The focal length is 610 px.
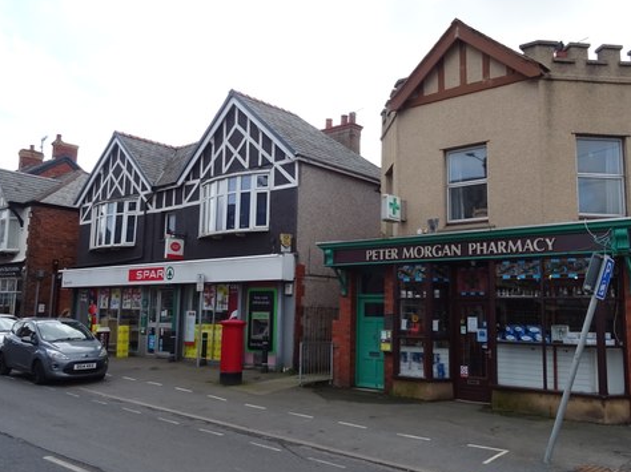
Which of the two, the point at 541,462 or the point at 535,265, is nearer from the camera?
the point at 541,462

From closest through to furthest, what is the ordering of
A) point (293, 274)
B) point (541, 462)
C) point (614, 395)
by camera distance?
point (541, 462)
point (614, 395)
point (293, 274)

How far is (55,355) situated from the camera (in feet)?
50.9

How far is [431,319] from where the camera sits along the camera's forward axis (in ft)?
44.4

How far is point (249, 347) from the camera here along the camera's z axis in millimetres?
18932

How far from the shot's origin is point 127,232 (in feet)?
81.6

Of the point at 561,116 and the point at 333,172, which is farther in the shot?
the point at 333,172

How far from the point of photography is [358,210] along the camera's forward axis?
20.6 metres

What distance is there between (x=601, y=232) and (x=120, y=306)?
19108 mm

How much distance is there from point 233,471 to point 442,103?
32.6 feet

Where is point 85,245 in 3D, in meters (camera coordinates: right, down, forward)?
(-10.19, 0.40, 27.27)

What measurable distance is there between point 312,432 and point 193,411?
10.0 ft

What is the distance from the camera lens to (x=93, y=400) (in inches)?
529

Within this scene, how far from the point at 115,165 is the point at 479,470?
21949 millimetres

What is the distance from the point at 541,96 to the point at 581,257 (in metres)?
3.65

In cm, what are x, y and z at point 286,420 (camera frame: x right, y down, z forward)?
(-53, 344, 1138)

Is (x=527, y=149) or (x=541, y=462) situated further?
(x=527, y=149)

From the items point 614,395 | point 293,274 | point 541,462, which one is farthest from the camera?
point 293,274

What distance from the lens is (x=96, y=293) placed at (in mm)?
26237

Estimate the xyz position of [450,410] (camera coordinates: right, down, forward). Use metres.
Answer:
(2.74, 3.53, 12.29)

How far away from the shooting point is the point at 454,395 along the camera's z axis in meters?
13.6

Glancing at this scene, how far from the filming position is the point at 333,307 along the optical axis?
19037 millimetres

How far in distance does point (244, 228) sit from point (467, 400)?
9.34 metres
